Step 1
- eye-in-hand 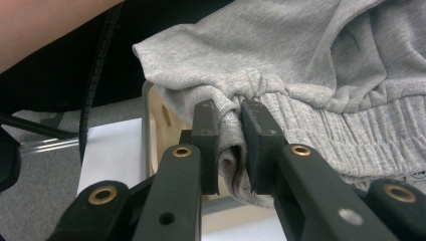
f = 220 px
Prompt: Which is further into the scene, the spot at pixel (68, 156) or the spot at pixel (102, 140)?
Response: spot at pixel (68, 156)

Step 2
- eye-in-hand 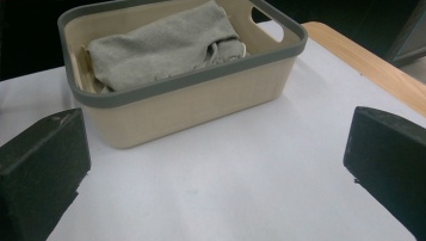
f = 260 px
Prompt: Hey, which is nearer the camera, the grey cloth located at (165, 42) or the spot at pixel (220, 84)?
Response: spot at pixel (220, 84)

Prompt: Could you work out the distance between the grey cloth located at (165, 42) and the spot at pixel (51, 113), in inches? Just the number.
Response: 7.1

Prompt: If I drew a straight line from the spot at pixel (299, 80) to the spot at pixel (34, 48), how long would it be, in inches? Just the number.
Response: 42.9

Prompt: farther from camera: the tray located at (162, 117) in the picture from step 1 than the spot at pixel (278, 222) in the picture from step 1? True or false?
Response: True

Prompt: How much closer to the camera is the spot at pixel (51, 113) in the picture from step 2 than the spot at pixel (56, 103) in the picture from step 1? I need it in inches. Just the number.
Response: 35.7

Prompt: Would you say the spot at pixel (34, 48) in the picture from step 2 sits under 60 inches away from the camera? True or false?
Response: True

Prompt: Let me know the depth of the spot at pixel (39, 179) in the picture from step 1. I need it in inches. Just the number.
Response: 42.8

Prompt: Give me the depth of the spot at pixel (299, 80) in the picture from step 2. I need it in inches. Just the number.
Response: 15.5

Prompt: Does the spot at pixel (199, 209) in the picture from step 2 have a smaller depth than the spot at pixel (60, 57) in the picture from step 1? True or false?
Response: True

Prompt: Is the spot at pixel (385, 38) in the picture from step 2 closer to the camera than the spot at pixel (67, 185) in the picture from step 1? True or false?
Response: False

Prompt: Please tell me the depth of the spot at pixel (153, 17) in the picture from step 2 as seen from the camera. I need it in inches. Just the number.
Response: 14.9

